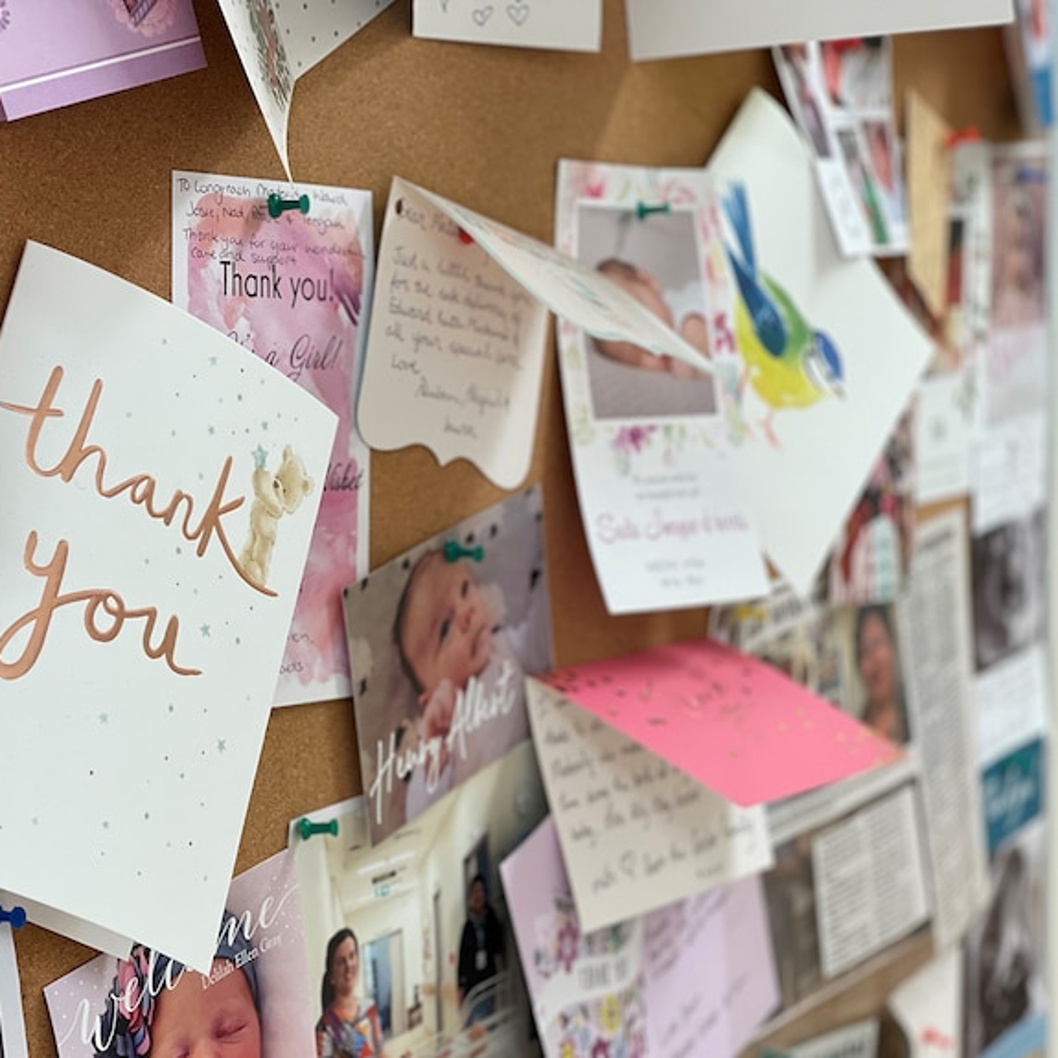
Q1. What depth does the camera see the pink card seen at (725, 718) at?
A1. around 845mm

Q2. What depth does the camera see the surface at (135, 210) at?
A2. around 660mm

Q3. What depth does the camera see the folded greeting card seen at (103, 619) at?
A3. around 643mm

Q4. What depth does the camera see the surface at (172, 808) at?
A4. around 652mm

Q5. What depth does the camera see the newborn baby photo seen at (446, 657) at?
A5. around 763mm

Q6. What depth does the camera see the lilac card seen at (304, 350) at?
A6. around 707mm

